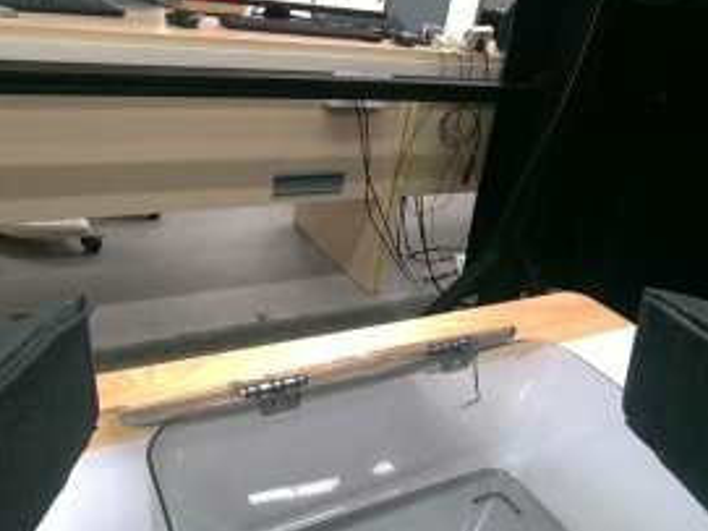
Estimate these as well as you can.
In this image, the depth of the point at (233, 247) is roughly 1.97 meters.
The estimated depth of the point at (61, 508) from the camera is 0.28 meters.
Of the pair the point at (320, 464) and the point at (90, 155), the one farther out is the point at (90, 155).
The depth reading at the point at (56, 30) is 1.08 meters.
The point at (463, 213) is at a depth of 2.16 meters.
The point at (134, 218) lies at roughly 2.07 meters from the camera.
